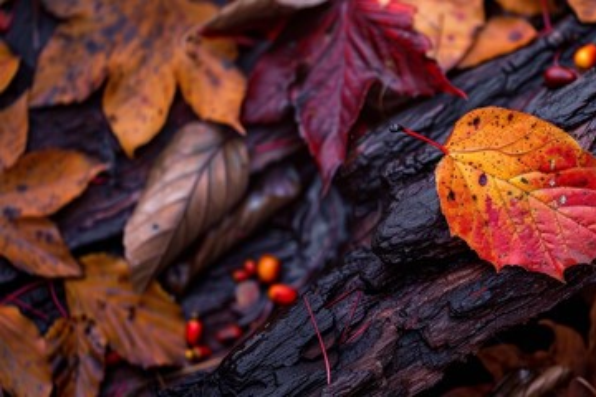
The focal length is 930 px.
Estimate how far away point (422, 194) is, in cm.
31.6
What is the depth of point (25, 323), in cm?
35.7
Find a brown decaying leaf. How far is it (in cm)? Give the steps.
Position in the image: (184, 197)
Endpoints: (131, 280), (227, 134)
Size in pixels = sqrt((227 - 131)^2 + (280 - 134)^2) = 175 px
Physical size ≈ 6.8 cm
Distance = focal length * physical size / size in pixels = 930 * 6.8 / 175 = 36.1 cm
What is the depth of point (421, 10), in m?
0.370
